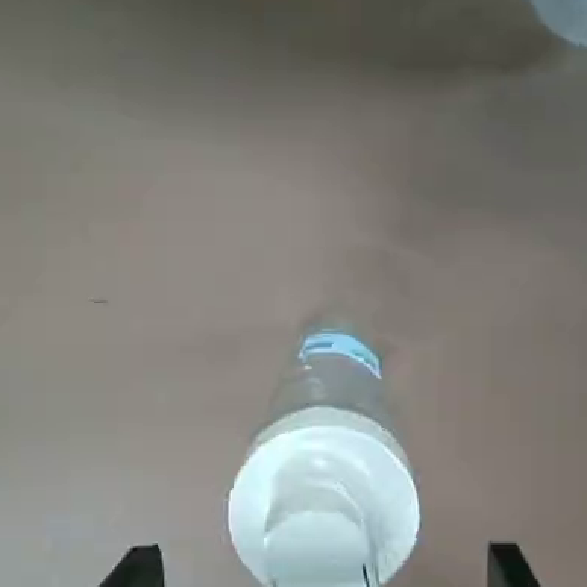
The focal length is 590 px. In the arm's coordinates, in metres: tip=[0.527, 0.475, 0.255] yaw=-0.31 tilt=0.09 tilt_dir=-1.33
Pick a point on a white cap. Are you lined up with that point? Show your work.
White cap: pixel (322, 496)
Where the gripper would land: (330, 552)
Gap right in the picture ≈ -0.002 m
Gap up in the picture ≈ 0.017 m
Picture right, in the arm's axes = (cos(yaw), sin(yaw)) = (cos(-0.31), sin(-0.31)) = (0.952, -0.305)
Picture up, in the arm's axes = (-sin(yaw), cos(yaw)) = (0.305, 0.952)
Move = gap right × picture right + gap up × picture up = -0.002 × (0.952, -0.305) + 0.017 × (0.305, 0.952) = (0.003, 0.017) m
Target = tip + move = (0.527, 0.475) + (0.003, 0.017) = (0.530, 0.492) m
Distance to move = √(0.003² + 0.017²) = 0.017 m
Lined up (within 0.02 m)? 0.017 < 0.02, so yes
